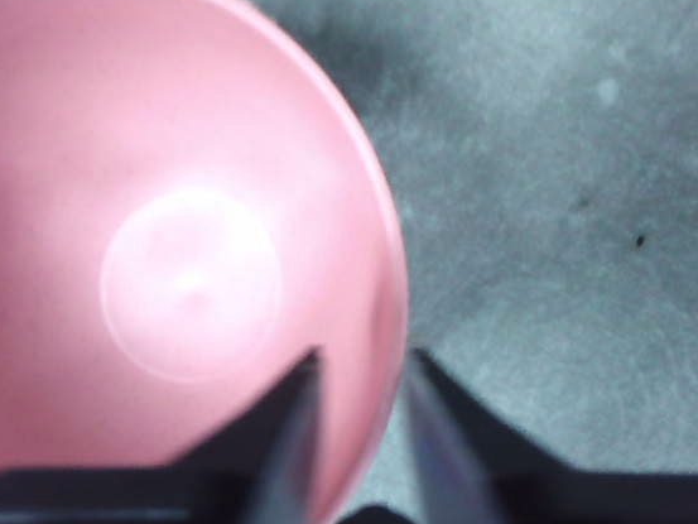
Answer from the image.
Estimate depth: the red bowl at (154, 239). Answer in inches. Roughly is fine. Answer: 8
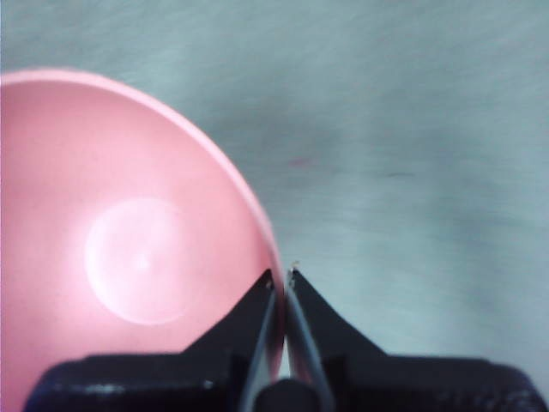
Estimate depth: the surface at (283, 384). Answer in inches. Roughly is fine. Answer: 3
